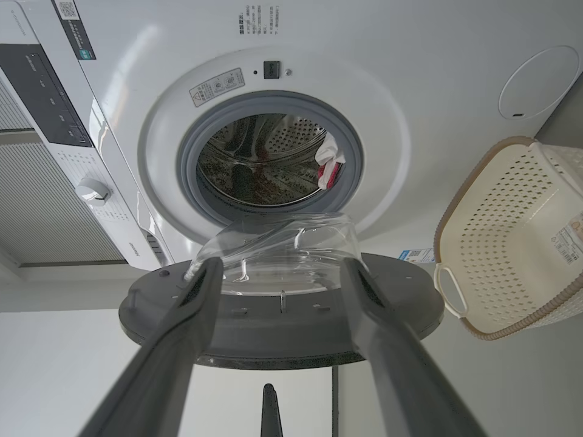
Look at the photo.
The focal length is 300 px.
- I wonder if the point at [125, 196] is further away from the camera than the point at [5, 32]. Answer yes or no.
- yes
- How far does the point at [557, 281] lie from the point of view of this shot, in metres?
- Depth: 0.515 m.
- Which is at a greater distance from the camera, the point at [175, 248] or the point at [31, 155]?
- The point at [31, 155] is further.
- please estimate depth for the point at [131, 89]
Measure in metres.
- 0.398 m, roughly.
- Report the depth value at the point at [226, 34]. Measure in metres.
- 0.366 m.
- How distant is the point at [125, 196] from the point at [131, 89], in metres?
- I'd say 0.215 m.
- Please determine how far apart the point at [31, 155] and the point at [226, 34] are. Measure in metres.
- About 1.918 m apart.
